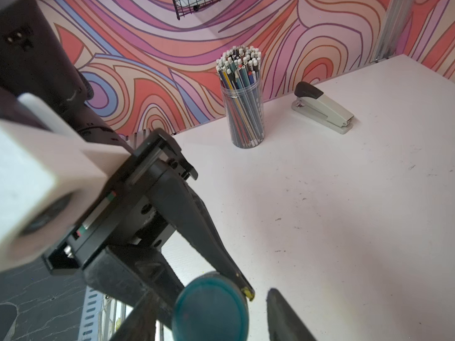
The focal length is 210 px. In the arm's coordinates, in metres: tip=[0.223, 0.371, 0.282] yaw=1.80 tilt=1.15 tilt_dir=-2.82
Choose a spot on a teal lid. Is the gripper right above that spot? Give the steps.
Teal lid: at (209, 324)
Spot straight below the gripper: (214, 301)
Error right in the picture: about -0.002 m
Error up in the picture: about -0.009 m
Picture right, in the arm's axes = (cos(yaw), sin(yaw)) = (cos(1.80), sin(1.80)) = (-0.227, 0.974)
Picture up, in the arm's axes = (-sin(yaw), cos(yaw)) = (-0.974, -0.227)
Move = error right * picture right + error up * picture up = -0.002 * (-0.227, 0.974) + (-0.009) * (-0.974, -0.227) = (0.009, 0.000) m
New position = tip + move = (0.223, 0.371) + (0.009, 0.000) = (0.232, 0.371) m
Distance to move = sqrt(0.009^2 + 0.000^2) = 0.009 m
Lined up (within 0.02 m)? 0.009 < 0.02, so yes
